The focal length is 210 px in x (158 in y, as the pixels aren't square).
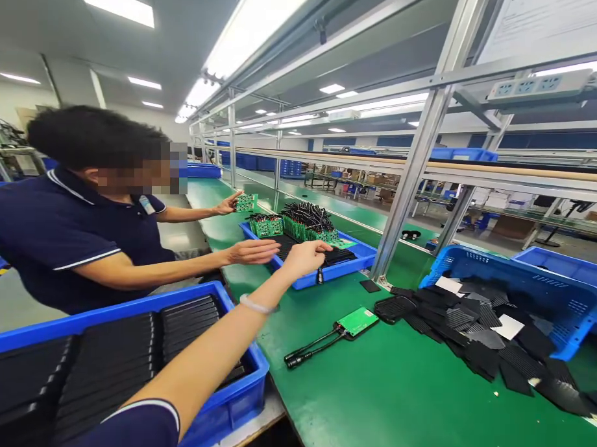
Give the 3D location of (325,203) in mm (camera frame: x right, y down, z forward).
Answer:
(835, -827, 6337)

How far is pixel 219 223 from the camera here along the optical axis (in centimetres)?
285.6

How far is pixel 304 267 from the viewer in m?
0.373

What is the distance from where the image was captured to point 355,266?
0.694 meters

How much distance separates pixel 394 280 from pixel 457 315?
12.46 inches

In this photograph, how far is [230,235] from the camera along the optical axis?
2.834 m

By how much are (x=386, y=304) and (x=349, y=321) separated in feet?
0.396

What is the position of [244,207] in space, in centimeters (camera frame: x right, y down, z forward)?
(-22.0, -9.2, 94.5)

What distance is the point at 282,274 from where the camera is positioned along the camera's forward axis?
367 millimetres

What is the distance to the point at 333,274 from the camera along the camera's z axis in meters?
0.658

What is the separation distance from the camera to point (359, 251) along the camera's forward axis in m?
0.809

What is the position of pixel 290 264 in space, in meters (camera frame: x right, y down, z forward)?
(-0.012, 0.096, 0.381)

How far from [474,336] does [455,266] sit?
278 mm

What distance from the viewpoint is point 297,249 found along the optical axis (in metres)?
0.408

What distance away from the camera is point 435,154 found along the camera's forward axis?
615mm
